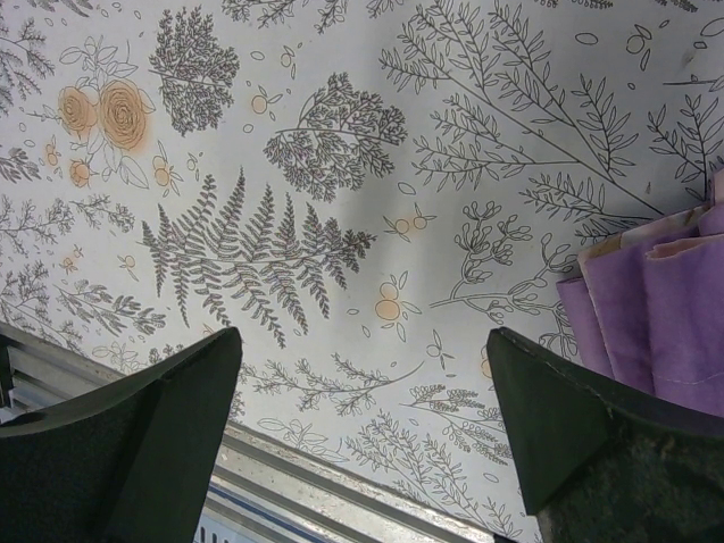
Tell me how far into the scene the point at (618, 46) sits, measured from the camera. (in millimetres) 160
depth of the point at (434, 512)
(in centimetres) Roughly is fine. 24
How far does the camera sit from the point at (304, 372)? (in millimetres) 256
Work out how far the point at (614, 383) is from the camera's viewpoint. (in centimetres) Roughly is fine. 9
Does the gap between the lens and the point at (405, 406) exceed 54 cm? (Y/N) N
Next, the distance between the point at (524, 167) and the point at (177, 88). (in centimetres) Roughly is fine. 19
